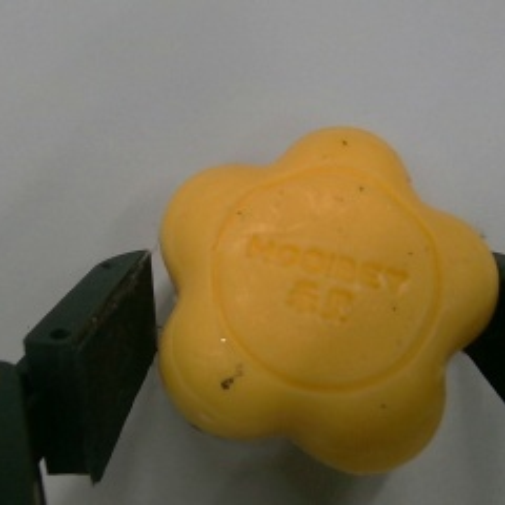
- Do you know how wide the yellow flower-shaped soap seen at [333, 278] is?
- The yellow flower-shaped soap seen at [333, 278]: about 0.050 metres.
- Estimate depth: the yellow flower-shaped soap seen at [333, 278].
- Somewhere near 0.076 metres.
